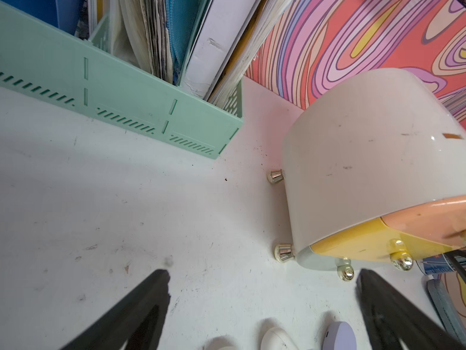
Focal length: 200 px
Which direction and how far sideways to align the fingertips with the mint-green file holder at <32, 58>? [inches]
Left: 8.0 in.
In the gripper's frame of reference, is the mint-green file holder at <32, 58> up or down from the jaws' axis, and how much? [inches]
Up: 3.5 in.
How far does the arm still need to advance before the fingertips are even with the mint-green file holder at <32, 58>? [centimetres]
About 13.5 cm.
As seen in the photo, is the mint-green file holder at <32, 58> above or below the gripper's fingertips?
Above.
